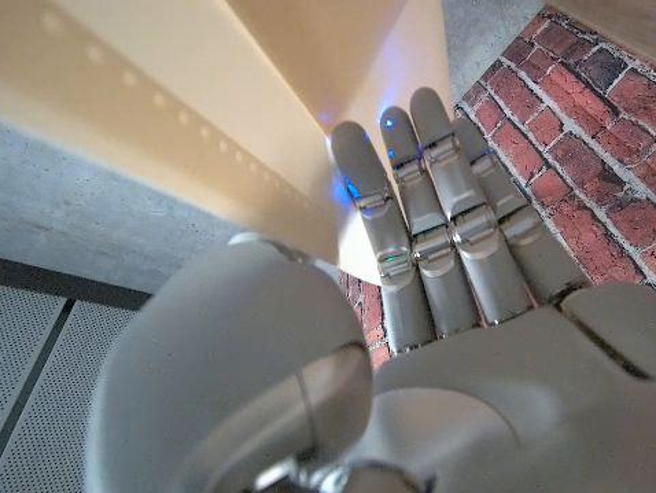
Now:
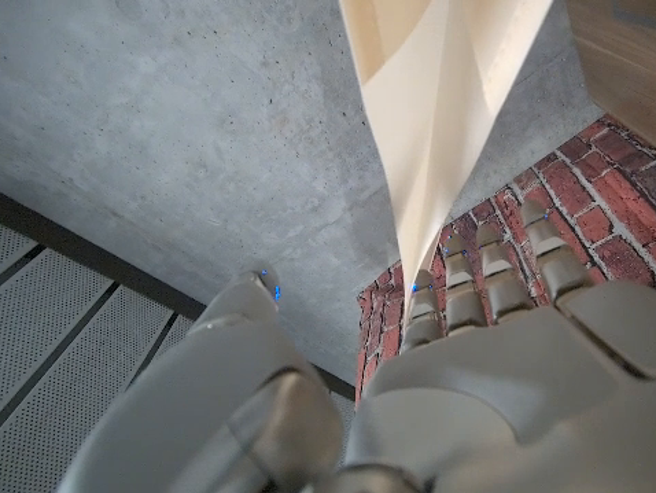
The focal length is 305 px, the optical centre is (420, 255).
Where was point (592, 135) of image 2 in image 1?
[534, 31]
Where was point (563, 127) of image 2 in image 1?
[504, 29]
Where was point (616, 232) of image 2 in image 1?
[567, 129]
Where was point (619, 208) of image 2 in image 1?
[567, 104]
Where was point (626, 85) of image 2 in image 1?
out of view
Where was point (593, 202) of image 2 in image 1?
[542, 104]
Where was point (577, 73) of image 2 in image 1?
out of view
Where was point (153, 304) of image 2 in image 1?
[119, 311]
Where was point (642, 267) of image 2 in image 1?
[593, 158]
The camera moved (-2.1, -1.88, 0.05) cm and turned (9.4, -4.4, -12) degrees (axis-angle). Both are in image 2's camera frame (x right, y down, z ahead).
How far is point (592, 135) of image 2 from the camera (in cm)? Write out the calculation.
Match in image 1: (534, 31)
Lens distortion: small, but non-square pixels can throw off triangulation
Estimated depth ≈ 80.3 cm
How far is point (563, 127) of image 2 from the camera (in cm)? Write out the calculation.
Match in image 1: (504, 29)
Lens distortion: small, but non-square pixels can throw off triangulation
Estimated depth ≈ 90.3 cm
